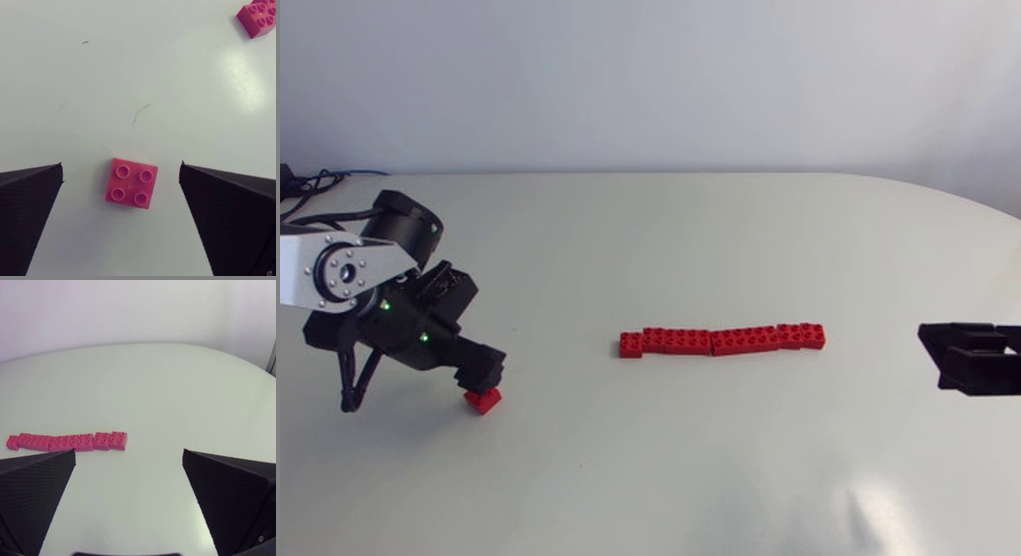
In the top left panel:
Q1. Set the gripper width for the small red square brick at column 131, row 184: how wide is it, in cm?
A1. 3.2 centimeters.

